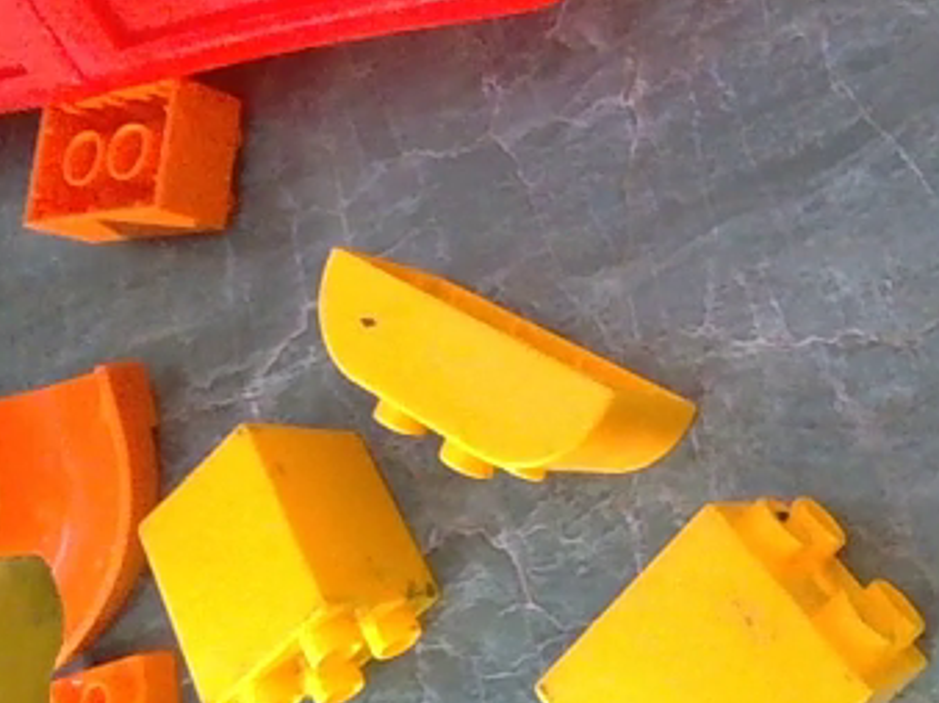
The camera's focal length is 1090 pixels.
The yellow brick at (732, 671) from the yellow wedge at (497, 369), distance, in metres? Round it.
0.06 metres
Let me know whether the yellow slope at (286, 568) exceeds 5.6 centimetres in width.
no
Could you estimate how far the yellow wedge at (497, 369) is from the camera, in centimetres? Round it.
17 centimetres
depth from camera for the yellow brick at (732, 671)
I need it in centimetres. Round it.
14 centimetres
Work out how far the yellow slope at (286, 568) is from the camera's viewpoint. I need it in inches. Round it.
7 inches
